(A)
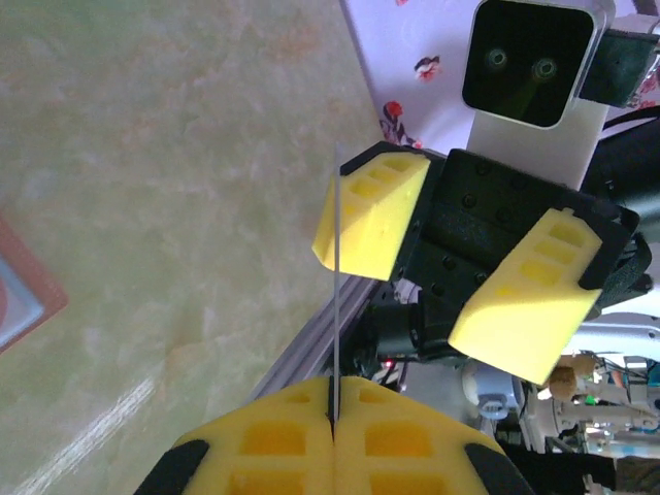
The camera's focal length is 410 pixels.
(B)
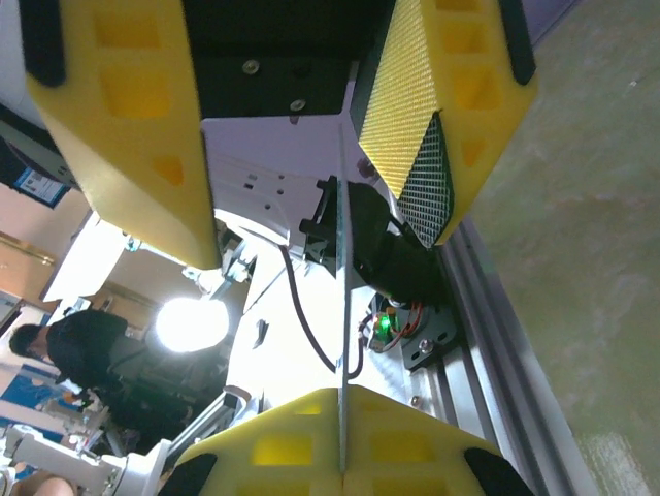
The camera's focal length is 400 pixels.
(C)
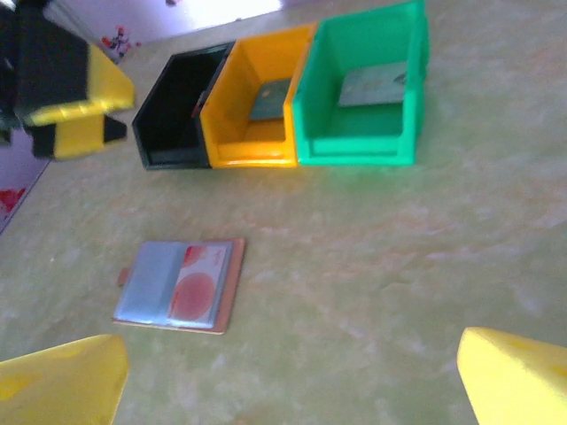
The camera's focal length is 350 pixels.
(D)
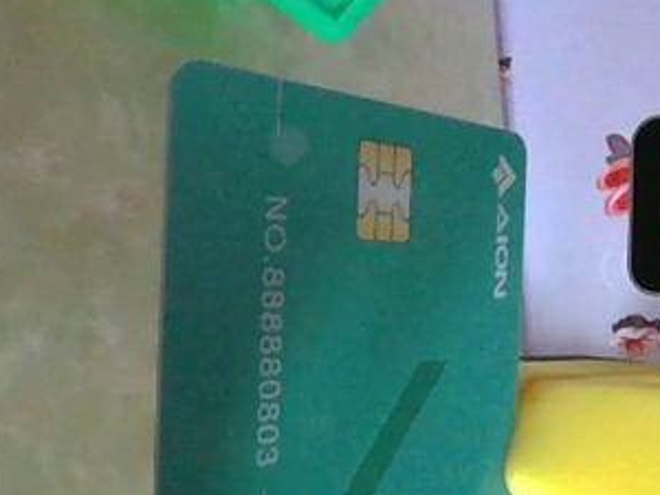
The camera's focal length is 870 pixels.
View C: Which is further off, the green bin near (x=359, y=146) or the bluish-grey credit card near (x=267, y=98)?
the bluish-grey credit card
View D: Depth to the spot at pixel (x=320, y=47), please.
around 418 mm
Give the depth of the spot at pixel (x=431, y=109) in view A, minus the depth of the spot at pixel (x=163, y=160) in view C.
212 mm
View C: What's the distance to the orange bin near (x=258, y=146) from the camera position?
around 395 mm
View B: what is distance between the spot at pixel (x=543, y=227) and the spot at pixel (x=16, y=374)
around 4171 mm
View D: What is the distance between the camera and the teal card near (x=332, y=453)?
around 92 mm
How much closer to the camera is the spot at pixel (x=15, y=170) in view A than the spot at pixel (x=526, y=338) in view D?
541 mm
